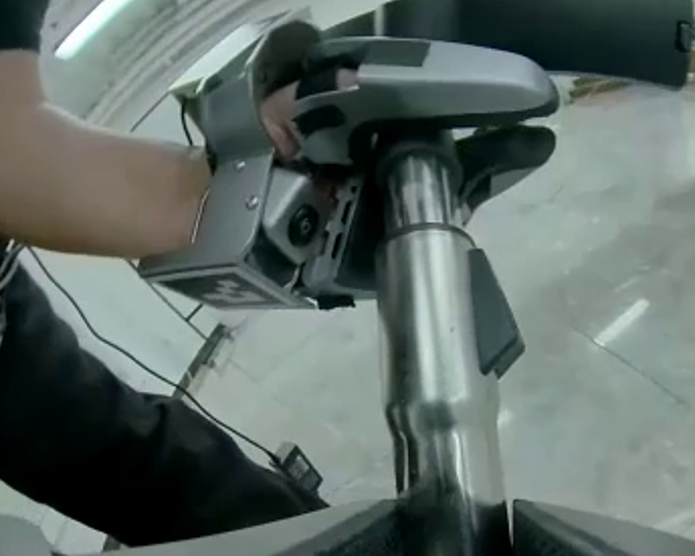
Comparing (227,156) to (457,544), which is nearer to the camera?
(457,544)

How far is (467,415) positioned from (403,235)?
0.242ft

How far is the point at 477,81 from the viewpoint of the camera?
0.347 ft

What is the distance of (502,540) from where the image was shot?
7.2cm

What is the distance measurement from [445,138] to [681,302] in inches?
24.38

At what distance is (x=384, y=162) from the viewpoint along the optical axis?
0.424 ft

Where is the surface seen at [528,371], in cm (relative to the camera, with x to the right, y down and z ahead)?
(33.8, 17.0, 49.0)

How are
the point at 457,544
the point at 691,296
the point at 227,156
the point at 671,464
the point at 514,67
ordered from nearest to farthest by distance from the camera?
the point at 457,544, the point at 514,67, the point at 227,156, the point at 671,464, the point at 691,296

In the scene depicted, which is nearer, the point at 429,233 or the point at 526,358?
the point at 429,233

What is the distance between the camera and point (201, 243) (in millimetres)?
132

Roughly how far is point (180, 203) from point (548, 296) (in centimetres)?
73.1

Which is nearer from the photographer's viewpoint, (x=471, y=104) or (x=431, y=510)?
(x=431, y=510)

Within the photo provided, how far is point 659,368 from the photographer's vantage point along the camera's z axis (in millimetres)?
301

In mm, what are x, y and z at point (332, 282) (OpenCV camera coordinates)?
(-7, 2, 144)

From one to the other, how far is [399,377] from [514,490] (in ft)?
1.343

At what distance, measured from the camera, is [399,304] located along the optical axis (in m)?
0.116

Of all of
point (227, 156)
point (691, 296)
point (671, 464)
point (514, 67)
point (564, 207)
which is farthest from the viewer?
point (564, 207)

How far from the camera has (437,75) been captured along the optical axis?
110 millimetres

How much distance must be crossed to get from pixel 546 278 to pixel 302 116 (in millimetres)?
767

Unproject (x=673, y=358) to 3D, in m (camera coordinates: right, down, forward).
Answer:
(0.509, 0.104, 0.294)

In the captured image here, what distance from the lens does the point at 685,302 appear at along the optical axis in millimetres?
347

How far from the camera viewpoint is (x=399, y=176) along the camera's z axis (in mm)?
129

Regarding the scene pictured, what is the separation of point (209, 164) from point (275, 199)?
1.88 inches
